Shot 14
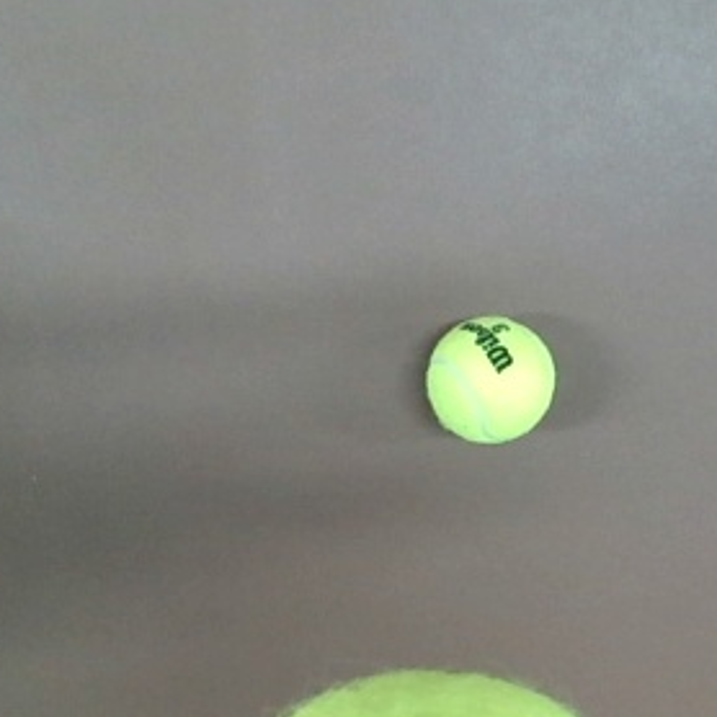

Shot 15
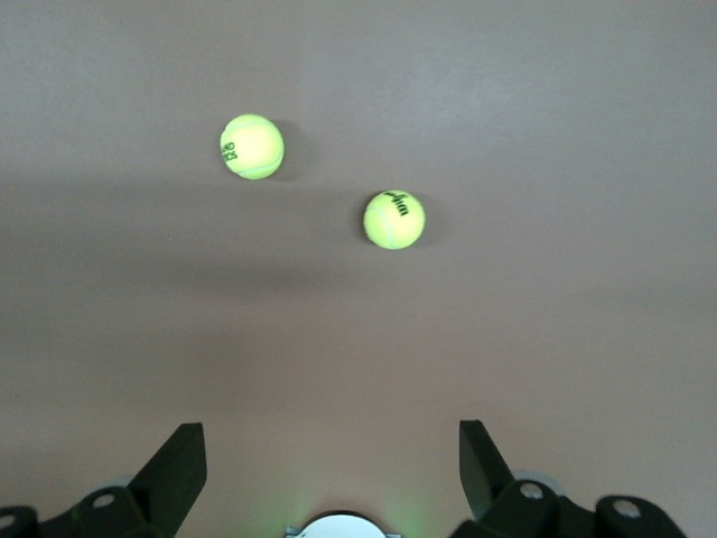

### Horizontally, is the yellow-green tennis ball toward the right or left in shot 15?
Left

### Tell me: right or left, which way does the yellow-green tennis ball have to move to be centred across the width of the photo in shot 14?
Left

